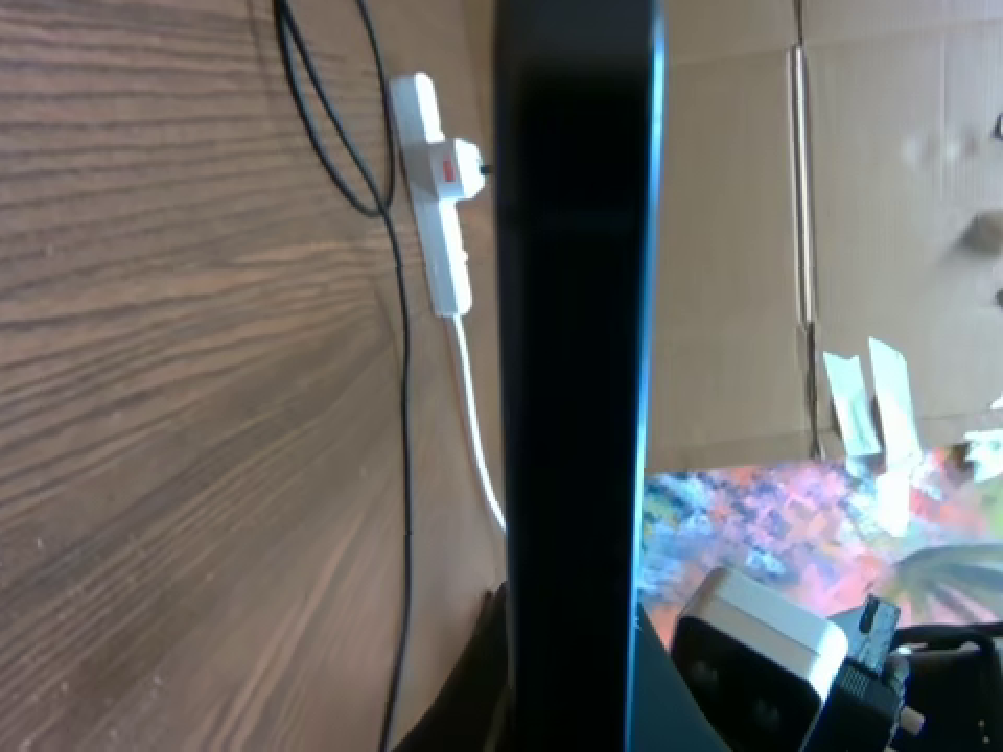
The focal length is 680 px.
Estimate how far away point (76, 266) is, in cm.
21.4
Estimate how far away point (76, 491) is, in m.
0.204
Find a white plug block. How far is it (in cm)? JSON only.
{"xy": [444, 163], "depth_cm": 56.7}
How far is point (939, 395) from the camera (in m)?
1.027
